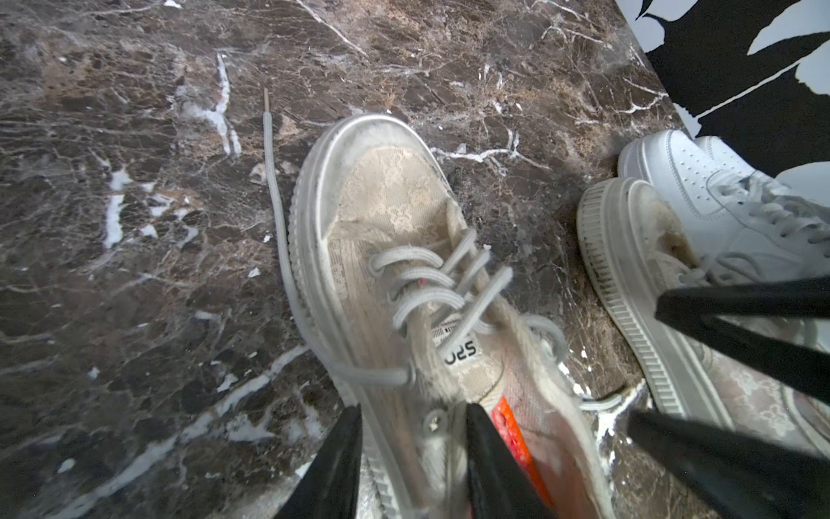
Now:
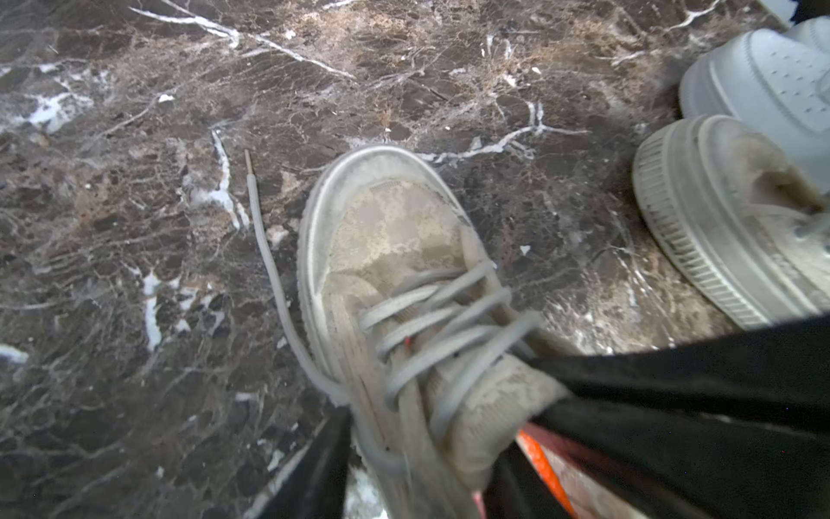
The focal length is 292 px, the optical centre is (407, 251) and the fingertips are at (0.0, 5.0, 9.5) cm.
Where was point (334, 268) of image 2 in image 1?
[344, 218]
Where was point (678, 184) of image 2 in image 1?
[609, 224]
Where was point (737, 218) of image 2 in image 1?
[644, 259]
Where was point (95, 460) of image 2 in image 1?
[15, 347]
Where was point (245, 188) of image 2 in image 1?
[242, 119]
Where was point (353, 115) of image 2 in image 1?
[360, 88]
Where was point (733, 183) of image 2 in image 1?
[646, 232]
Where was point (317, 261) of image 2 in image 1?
[327, 207]
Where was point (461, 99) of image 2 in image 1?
[456, 108]
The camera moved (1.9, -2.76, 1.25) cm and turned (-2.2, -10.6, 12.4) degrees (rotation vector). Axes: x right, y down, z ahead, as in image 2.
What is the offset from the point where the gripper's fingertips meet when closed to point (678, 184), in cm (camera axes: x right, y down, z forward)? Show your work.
In image 1: (609, 224)
Lens distortion: small
Without the rotation = (609, 224) rotated by (2.2, 10.6, -12.4) degrees = (689, 150)
Shift in y = 150 - 184 = -34 px
Pixels from centre = 150 - 251 = -101 px
Depth = (focal length * move down - pixels from centre * move ahead) / shift = (292 * (-2.76) - (-101) * 1.25) / (-34) = (-805.92 - (-126.25)) / (-34) = -679.67 / (-34) = 20.0 cm
Right of the camera ≈ 18.7 cm
Down from the camera ≈ -4.3 cm
From the fingertips = (right, down, depth) - fingertips = (18.7, -4.3, 20.0) - (0.0, 5.0, 9.5) = (18.7, -9.3, 10.5) cm
If I closed now, would that point be between the fingertips? no
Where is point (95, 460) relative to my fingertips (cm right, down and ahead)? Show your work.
In image 1: (15, 347)
Lens distortion: small, but non-square pixels can throw off triangulation
Depth ≈ 13.2 cm
Right of the camera ≈ -14.2 cm
Down from the camera ≈ 8.9 cm
From the fingertips = (right, down, depth) - fingertips = (-14.2, 8.9, 13.2) - (0.0, 5.0, 9.5) = (-14.2, 3.9, 3.7) cm
If I closed now, would that point be between the fingertips? no
